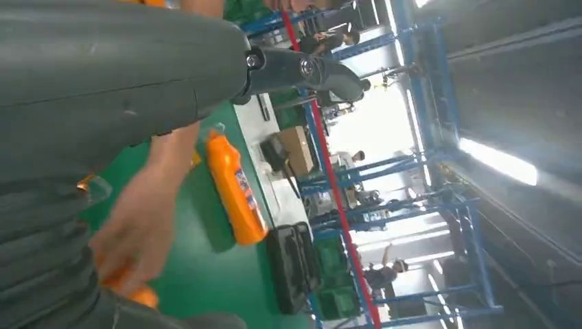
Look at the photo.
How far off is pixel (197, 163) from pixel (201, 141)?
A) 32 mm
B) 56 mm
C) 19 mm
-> B)
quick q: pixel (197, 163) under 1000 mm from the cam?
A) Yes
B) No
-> A)
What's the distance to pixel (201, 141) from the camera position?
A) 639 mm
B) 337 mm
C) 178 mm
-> A)
